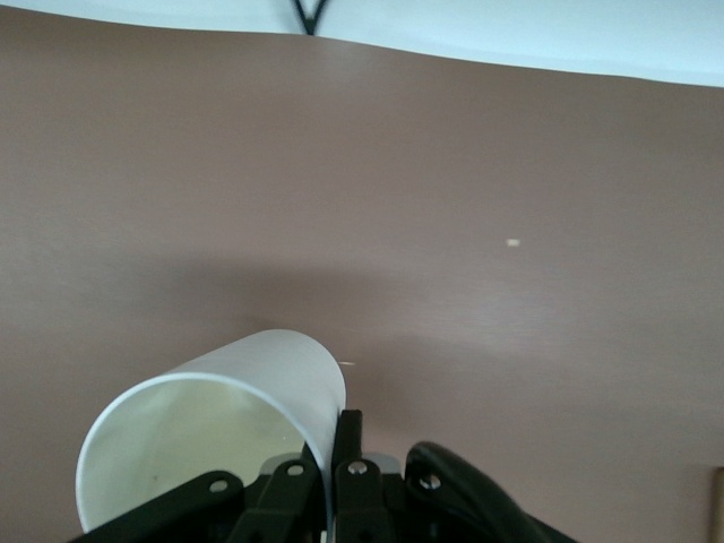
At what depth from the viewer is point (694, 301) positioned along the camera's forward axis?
26.4 centimetres

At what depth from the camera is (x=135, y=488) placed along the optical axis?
137 mm

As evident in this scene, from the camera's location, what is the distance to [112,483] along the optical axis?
130mm

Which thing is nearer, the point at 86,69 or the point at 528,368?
the point at 528,368

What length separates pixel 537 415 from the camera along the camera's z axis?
263 millimetres

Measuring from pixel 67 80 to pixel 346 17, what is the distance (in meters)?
0.190

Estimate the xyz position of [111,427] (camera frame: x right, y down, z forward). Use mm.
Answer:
(-73, 45, 126)

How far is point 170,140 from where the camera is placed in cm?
28.2

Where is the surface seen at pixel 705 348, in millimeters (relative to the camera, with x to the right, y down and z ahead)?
(206, 46, 262)

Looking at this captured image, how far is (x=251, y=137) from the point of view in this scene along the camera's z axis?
0.280 metres

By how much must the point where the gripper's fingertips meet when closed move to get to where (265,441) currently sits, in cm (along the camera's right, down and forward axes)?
(-3.3, 1.5, 3.0)

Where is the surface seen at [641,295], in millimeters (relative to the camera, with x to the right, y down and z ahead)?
(170, 14, 266)

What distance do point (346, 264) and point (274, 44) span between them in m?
0.152

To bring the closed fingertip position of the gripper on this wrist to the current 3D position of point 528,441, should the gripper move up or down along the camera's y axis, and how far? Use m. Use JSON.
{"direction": "down", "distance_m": 0.042}

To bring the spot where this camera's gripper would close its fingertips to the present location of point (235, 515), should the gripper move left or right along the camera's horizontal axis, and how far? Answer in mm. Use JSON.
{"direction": "left", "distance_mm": 21}

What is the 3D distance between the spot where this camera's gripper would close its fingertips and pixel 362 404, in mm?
105

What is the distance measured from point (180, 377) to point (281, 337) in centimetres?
8.3

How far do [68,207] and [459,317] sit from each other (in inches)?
10.24

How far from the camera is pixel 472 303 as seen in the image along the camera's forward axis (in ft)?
0.882

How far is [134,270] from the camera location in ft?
0.908

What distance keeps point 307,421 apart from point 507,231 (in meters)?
0.193

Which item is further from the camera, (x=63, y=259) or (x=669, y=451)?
(x=63, y=259)

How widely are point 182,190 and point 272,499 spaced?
0.228 meters

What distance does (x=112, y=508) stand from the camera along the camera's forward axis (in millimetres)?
129
